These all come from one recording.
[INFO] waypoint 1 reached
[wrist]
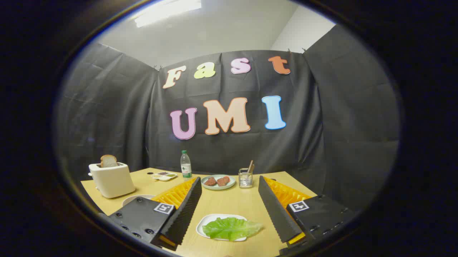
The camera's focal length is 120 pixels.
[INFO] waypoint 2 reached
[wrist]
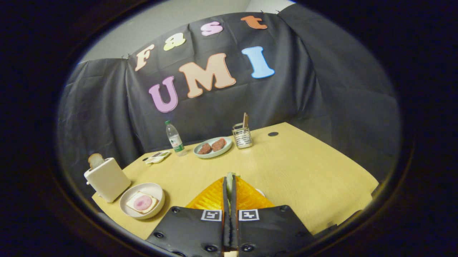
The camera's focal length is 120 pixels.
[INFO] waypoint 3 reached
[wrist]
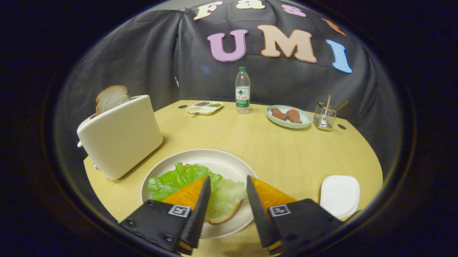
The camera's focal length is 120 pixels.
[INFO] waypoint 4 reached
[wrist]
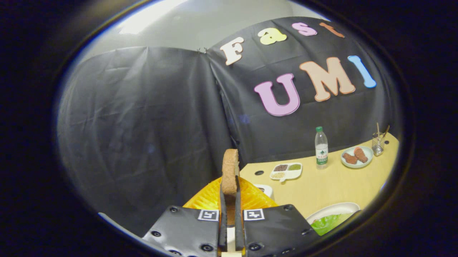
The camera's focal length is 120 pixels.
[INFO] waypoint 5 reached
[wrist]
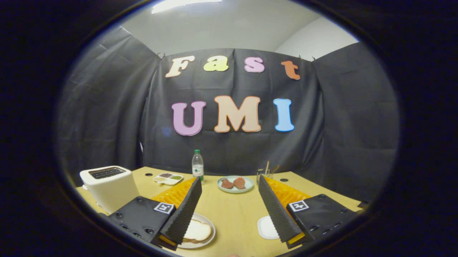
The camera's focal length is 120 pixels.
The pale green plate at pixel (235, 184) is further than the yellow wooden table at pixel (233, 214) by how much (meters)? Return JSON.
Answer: {"answer_m": 0.251}
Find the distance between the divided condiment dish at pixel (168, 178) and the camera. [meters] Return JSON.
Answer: {"answer_m": 0.577}
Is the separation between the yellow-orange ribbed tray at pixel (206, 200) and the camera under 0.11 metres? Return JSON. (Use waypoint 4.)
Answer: {"answer": true}
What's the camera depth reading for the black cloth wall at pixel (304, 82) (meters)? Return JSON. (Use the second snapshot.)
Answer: {"answer_m": 0.655}
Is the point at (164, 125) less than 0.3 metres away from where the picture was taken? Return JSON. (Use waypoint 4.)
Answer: {"answer": false}
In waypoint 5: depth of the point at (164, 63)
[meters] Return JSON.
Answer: {"answer_m": 0.935}
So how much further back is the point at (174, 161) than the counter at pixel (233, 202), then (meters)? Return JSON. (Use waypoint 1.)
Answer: {"answer_m": 0.579}
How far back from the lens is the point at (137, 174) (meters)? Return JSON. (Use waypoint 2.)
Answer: {"answer_m": 0.458}
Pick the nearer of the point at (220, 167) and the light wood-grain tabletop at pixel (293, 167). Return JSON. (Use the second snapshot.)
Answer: {"answer": "light wood-grain tabletop at pixel (293, 167)"}
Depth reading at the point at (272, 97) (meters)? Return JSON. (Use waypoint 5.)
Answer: {"answer_m": 0.909}
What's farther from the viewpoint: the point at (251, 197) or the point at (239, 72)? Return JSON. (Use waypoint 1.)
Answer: {"answer": "point at (239, 72)"}
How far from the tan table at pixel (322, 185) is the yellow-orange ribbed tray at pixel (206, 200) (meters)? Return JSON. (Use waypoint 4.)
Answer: {"answer_m": 0.482}
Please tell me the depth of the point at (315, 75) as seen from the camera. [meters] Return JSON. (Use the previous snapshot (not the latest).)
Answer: {"answer_m": 0.535}
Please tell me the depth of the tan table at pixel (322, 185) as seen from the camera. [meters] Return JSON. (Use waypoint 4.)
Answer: {"answer_m": 0.315}
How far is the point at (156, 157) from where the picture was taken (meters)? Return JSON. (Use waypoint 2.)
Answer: {"answer_m": 0.633}
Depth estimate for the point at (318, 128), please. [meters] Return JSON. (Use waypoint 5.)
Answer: {"answer_m": 0.846}
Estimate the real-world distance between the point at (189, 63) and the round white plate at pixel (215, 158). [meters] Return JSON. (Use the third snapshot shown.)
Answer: {"answer_m": 0.902}
